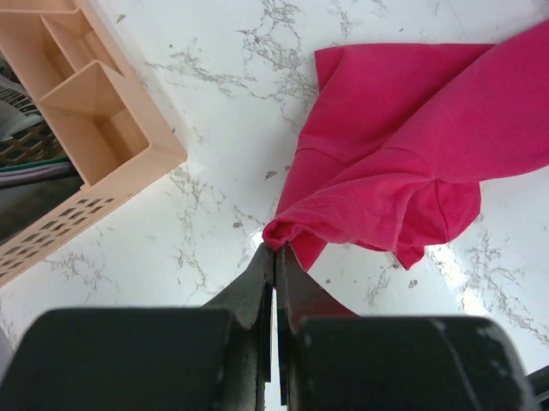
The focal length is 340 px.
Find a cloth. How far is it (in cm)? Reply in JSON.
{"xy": [413, 123], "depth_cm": 27.7}
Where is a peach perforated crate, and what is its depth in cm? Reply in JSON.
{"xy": [105, 122], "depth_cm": 35.2}
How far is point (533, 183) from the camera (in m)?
0.33
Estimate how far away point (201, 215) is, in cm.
35.3
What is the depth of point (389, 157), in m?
0.26
